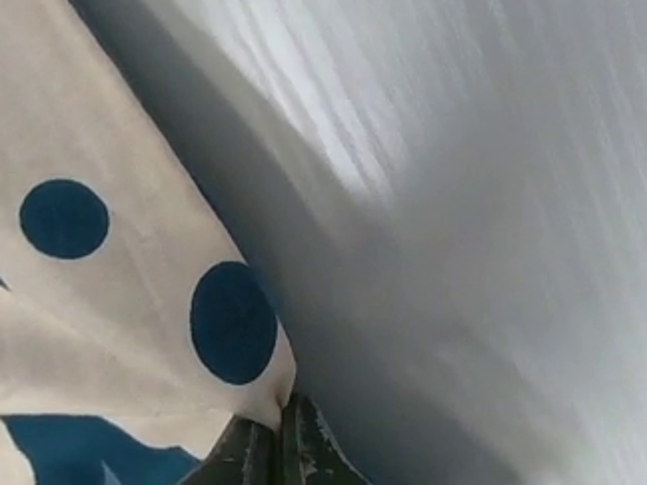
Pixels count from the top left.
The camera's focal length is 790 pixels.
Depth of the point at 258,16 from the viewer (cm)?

I'd say 11.3 centimetres.

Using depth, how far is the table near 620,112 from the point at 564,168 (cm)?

It's about 1.1 centimetres.

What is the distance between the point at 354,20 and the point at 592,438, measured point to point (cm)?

Roughly 8.1 centimetres in a straight line.

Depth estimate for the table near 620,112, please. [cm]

It's about 10.3 centimetres away.

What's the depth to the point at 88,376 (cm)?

Somewhere near 14.5 centimetres.

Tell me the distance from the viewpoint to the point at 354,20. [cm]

About 10.9 centimetres.

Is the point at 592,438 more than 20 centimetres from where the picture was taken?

Nope.

